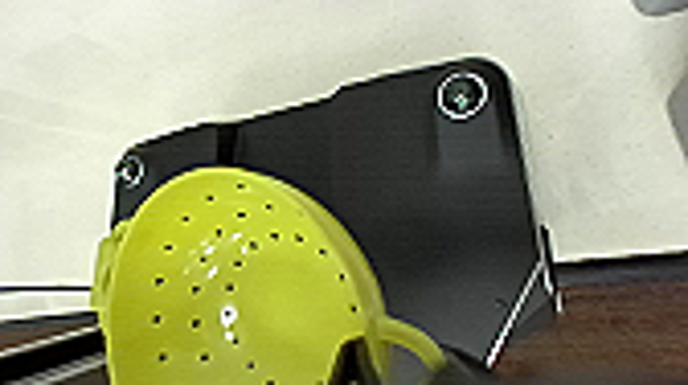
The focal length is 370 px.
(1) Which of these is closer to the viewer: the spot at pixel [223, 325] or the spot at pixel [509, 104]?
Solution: the spot at pixel [223, 325]
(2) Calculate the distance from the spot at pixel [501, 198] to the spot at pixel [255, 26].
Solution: 0.713 m
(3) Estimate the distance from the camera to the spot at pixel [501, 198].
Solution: 0.406 m
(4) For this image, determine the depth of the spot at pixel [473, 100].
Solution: 0.433 m
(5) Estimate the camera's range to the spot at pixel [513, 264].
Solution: 0.388 m
